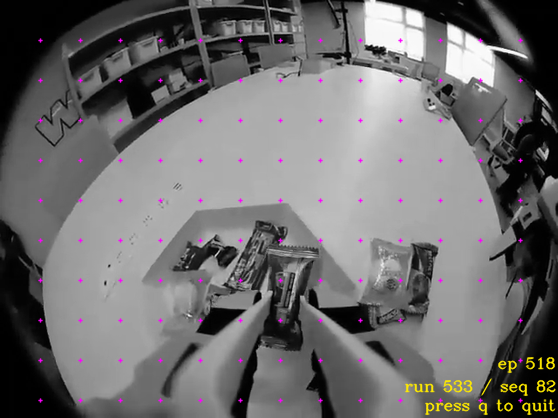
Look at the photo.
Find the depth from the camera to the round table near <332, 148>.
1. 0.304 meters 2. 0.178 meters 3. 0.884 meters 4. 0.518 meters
1
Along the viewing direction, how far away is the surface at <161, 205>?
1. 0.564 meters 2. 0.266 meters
2
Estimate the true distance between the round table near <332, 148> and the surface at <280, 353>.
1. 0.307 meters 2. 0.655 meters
1
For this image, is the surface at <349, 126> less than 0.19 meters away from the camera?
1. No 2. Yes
1
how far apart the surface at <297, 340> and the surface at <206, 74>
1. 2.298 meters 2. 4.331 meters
1
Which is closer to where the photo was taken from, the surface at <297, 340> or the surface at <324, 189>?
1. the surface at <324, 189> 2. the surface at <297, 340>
2
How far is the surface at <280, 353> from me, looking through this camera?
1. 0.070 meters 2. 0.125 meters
2
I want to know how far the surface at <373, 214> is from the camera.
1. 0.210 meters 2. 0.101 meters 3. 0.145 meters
1
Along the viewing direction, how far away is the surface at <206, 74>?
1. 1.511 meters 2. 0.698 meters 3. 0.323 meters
1
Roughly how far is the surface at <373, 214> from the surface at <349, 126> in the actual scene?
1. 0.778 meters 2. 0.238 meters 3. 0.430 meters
2
